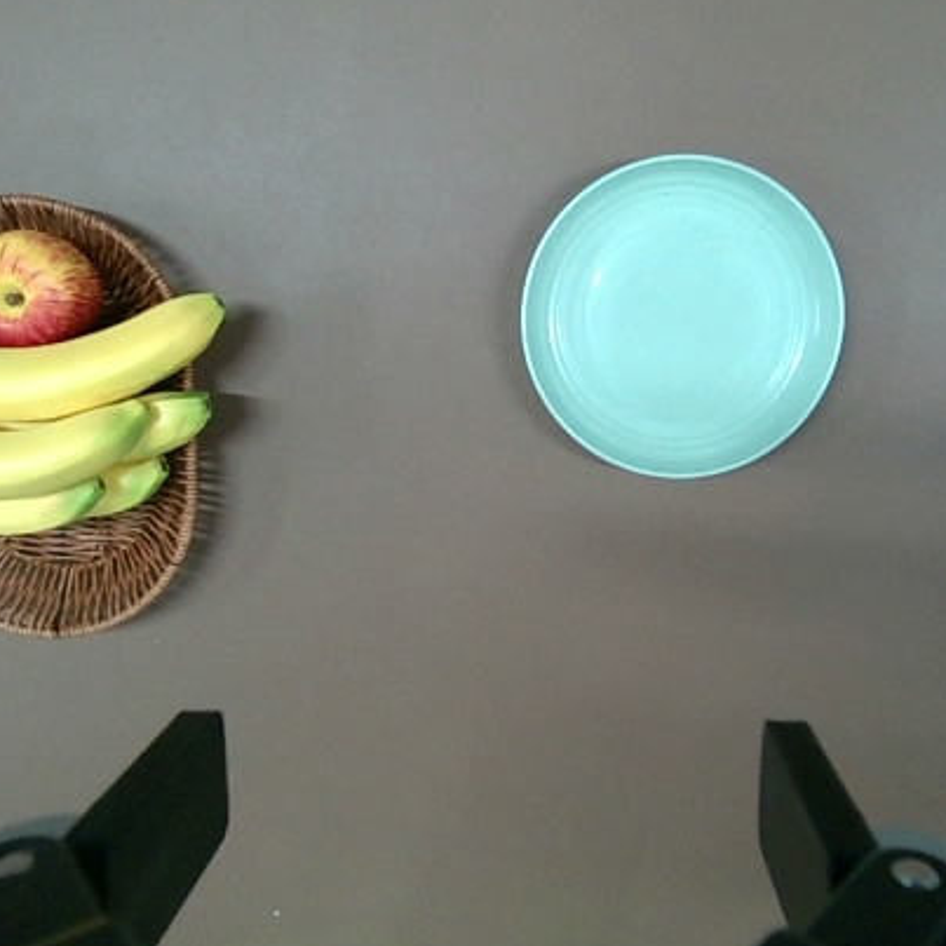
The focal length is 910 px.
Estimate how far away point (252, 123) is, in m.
0.57
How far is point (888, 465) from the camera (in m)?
0.60
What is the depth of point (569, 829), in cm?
64.2
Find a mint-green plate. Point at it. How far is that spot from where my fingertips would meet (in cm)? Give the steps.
Where the fingertips would meet: at (494, 772), depth ≈ 16.4 cm
Mint-green plate: at (681, 287), depth ≈ 57.9 cm
Forward = object depth - fingertip depth = 57.9 - 16.4 = 41.5 cm
Right of the fingertips ≈ 9.3 cm
Down from the fingertips ≈ -15.1 cm
Distance = sqrt(forward^2 + right^2 + down^2) = sqrt(41.5^2 + 9.3^2 + (-15.1)^2) = 45.1 cm
